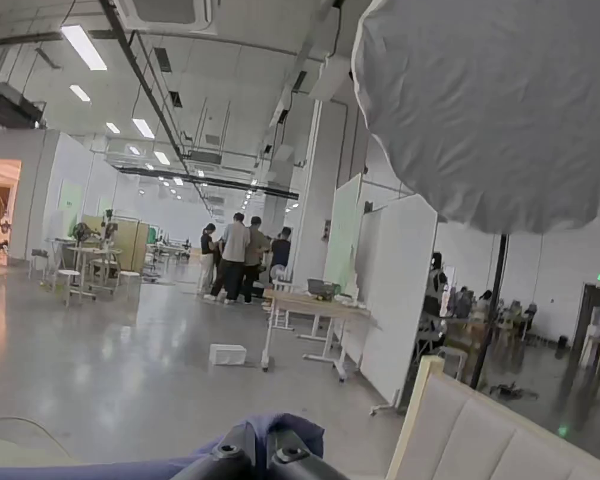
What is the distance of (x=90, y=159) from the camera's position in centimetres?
662.3

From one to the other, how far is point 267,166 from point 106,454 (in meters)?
6.996

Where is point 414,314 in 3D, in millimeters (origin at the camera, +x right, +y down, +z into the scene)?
(880, 549, 2447)

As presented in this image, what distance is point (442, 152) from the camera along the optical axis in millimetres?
868

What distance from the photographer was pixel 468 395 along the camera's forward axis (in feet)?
2.232

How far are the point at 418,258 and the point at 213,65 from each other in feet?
19.355

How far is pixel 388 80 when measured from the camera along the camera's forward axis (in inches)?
32.80

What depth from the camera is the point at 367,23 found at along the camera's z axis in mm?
761

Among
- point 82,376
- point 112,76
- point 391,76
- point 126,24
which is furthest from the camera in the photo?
point 112,76

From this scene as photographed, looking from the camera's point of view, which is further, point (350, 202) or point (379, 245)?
point (350, 202)

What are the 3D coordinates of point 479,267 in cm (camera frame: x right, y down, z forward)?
(502.8, 62.4, 863.0)

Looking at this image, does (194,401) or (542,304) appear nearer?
(194,401)

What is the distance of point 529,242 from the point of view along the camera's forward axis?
7.252 m

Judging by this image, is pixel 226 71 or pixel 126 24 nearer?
pixel 126 24

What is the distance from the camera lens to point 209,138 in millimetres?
7783

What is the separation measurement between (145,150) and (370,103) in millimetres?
7481

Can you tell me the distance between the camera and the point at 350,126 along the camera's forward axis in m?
6.217

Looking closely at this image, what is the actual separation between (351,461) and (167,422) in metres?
1.150

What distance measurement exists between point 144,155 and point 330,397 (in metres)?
6.803

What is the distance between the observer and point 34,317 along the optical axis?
9.925 ft

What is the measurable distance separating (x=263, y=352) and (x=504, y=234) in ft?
9.298

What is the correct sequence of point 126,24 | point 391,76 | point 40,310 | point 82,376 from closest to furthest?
point 391,76, point 82,376, point 126,24, point 40,310

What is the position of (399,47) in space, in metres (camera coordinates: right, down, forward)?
(0.260, -0.495, 0.763)
